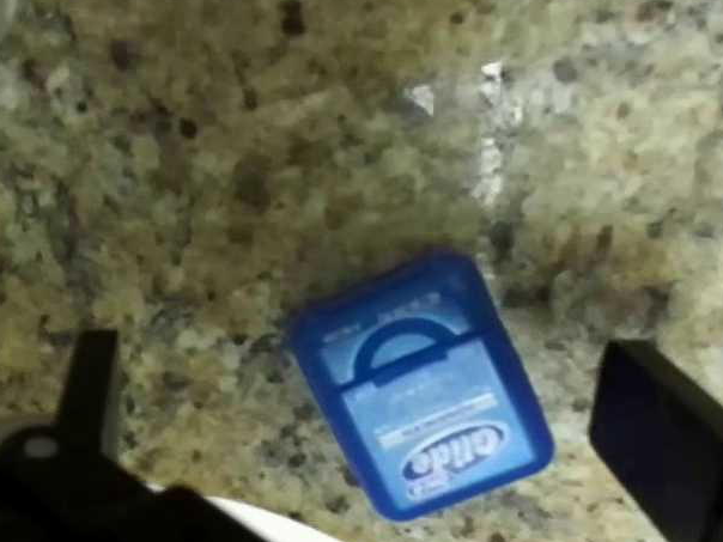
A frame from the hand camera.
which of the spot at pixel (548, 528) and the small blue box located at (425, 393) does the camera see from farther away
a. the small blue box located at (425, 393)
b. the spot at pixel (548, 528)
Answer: b
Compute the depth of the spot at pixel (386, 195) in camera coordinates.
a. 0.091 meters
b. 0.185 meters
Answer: b
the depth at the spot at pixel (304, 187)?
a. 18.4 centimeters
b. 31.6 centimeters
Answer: a
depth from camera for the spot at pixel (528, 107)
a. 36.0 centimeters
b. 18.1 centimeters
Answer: b
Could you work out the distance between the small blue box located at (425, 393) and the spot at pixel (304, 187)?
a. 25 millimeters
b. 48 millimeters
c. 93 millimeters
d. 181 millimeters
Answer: b
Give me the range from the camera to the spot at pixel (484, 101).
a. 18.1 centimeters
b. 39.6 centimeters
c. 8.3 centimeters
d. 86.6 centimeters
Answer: a
